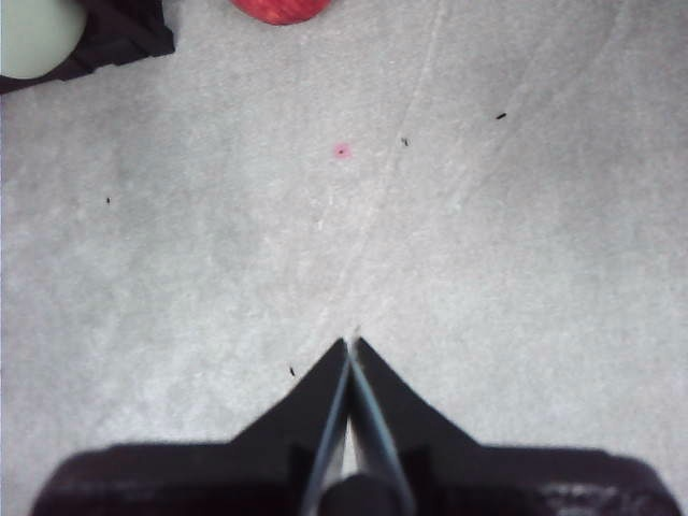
The depth of the spot at (339, 27) is 0.287m.
The depth of the spot at (512, 157) is 0.264m.
The camera sees the spot at (99, 433) at a depth of 0.322m.
Measured point to point, the spot at (512, 157) and the spot at (198, 44) are 0.206m apart.
